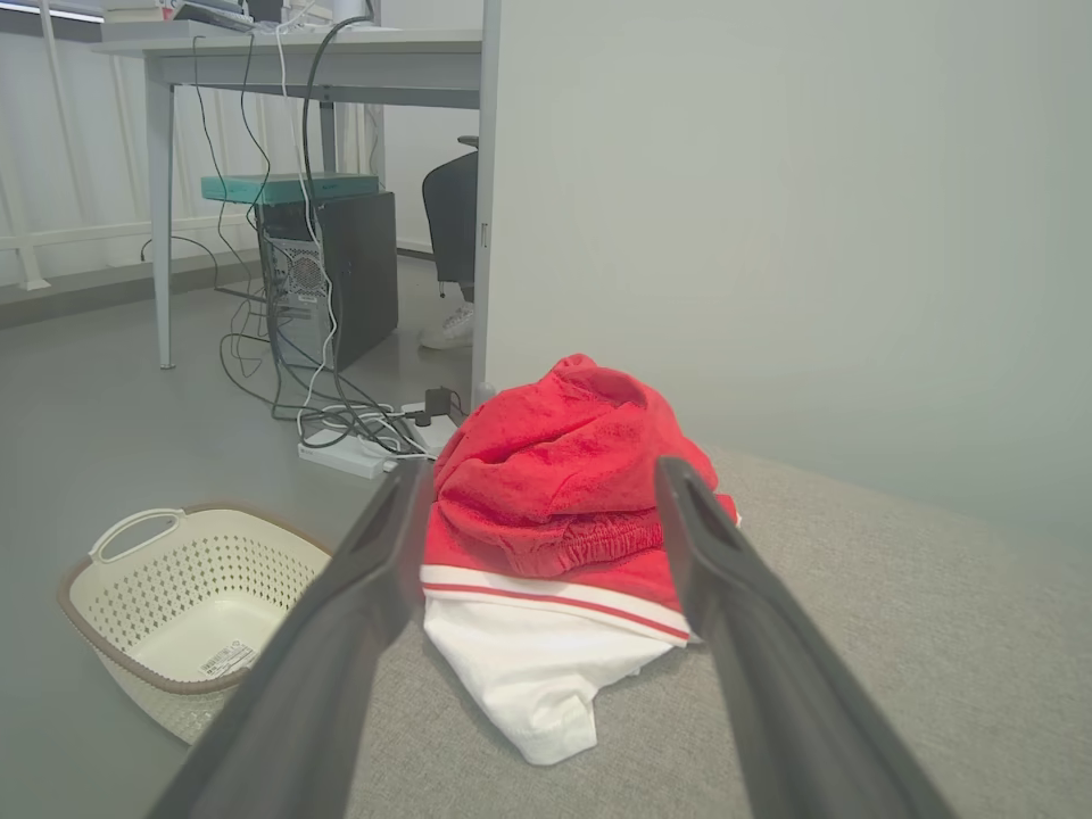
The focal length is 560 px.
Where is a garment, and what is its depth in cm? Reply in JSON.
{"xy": [554, 612], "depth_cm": 28.9}
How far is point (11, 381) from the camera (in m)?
1.404
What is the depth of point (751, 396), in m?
0.787
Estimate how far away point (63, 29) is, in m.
1.713
